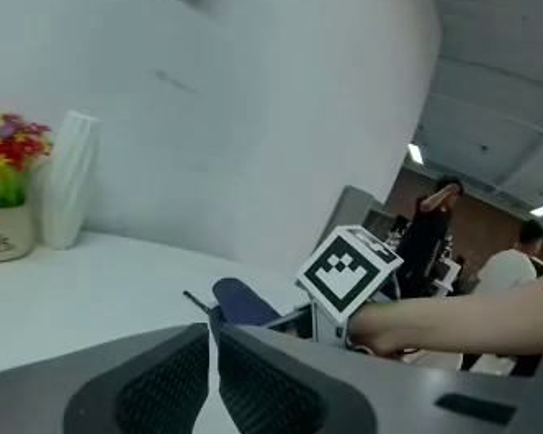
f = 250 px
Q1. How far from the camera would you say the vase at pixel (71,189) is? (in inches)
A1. about 10.5 inches

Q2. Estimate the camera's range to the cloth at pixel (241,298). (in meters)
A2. about 0.325 meters

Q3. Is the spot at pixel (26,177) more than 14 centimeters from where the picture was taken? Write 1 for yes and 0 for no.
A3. 1

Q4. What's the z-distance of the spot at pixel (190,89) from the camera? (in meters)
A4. about 0.422 meters

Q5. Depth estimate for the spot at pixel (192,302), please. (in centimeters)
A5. about 36.5 centimeters

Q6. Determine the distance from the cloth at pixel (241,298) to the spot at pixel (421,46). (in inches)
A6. about 69.3 inches

